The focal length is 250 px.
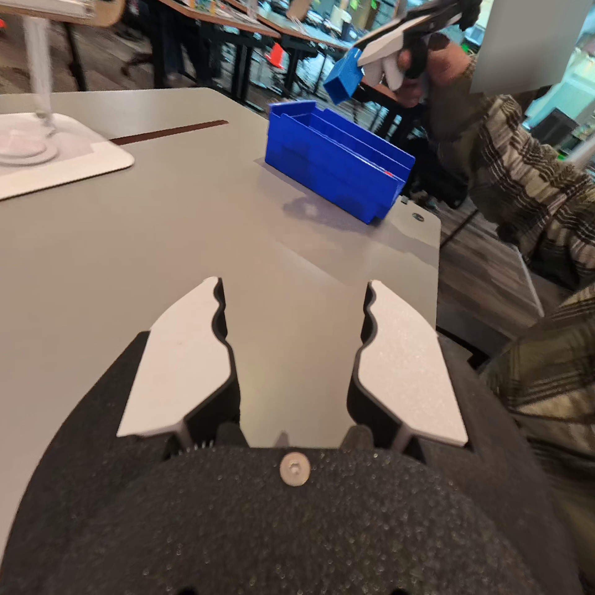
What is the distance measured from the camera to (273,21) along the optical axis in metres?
2.388

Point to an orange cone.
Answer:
[276,55]

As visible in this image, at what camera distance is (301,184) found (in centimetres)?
53.1

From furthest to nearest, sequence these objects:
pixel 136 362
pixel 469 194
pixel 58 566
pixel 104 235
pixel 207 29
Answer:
pixel 207 29 > pixel 469 194 > pixel 104 235 > pixel 136 362 > pixel 58 566

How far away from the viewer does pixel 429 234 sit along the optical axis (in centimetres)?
59.0

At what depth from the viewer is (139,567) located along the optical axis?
0.038 m

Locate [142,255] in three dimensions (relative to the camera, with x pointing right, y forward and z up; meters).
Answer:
(-0.179, 0.287, 0.048)

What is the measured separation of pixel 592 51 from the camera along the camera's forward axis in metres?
3.663

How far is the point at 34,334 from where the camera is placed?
205 millimetres

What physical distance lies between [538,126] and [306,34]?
8.655 ft

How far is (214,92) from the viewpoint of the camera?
0.711 metres

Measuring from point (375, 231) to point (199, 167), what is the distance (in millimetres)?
354

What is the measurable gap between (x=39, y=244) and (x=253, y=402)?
0.882ft

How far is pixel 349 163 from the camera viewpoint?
453 millimetres

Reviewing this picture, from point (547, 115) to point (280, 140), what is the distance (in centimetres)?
162.6

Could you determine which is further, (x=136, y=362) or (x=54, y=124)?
(x=54, y=124)

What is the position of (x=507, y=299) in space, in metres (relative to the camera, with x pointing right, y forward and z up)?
(1.772, 2.106, -0.020)

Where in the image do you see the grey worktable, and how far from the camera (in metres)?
(129, 241), 0.293 metres

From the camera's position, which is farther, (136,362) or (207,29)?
(207,29)
